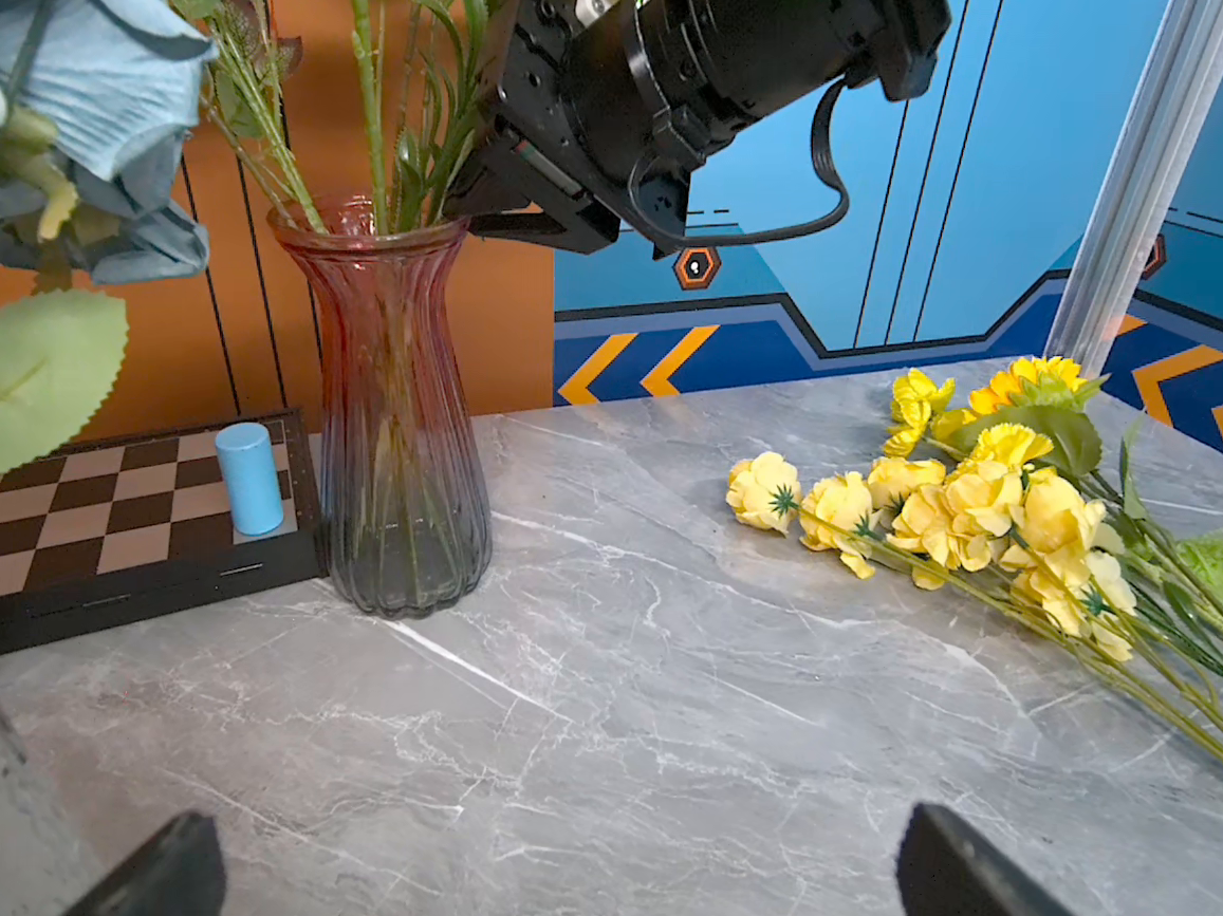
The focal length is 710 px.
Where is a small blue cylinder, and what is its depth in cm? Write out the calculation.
Pixel: (245, 441)
Edge pixels: (239, 422), (261, 533)
Apparent size = sqrt((261 - 239)^2 + (533 - 422)^2) = 113 px
Physical size ≈ 6.4 cm
Distance from the camera = focal length * physical size / apparent size = 710 * 6.4 / 113 = 40.2 cm
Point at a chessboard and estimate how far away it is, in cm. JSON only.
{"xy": [90, 542], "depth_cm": 42.1}
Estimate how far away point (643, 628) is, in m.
0.422
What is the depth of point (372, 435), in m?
0.387
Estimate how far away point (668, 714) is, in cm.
37.2
